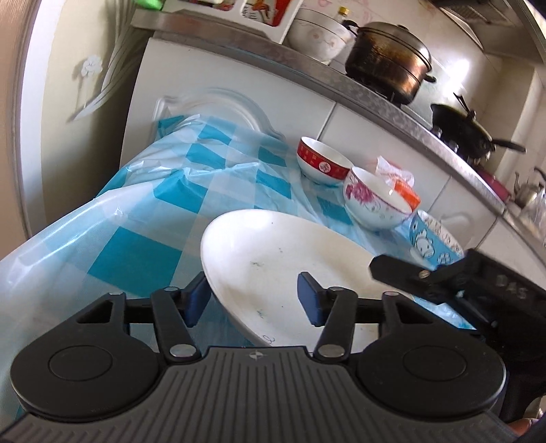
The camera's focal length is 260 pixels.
Which one is less deep in the scene, the white pot at (317, 34) or the white shallow plate at (283, 259)?
The white shallow plate

Can you tell how far the blue-checked tablecloth at (143, 239) is from the camera, in centimeters?
About 17.6 cm

the depth at the dark steamer pot at (389, 58), in centimeters?
About 51.7 cm

Give me the range from the camera to the surface at (460, 181). In centimeters, please.
About 53.8 cm

Quick one: depth of the surface at (78, 179), in centimeters?
About 45.7 cm

is the surface at (387, 66) further away than 30 cm from cam
Yes or no?
Yes

How far into the scene is the surface at (112, 79), counting from the camera, in centimeters?
About 41.6 cm

